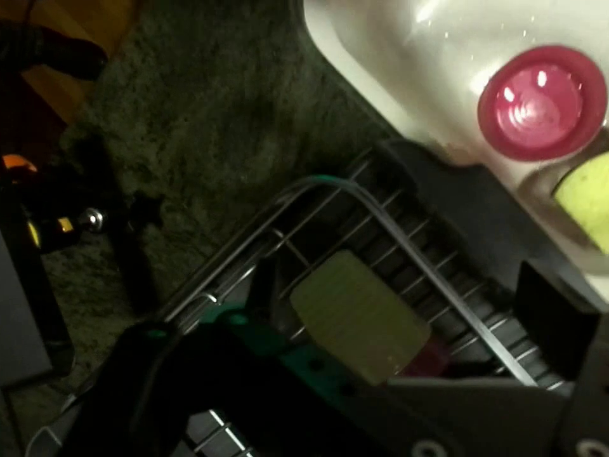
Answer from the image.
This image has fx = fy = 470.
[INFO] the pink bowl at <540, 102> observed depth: 54 cm
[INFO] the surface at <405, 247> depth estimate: 28 cm
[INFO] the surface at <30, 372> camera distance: 27 cm
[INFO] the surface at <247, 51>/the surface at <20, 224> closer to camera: the surface at <20, 224>
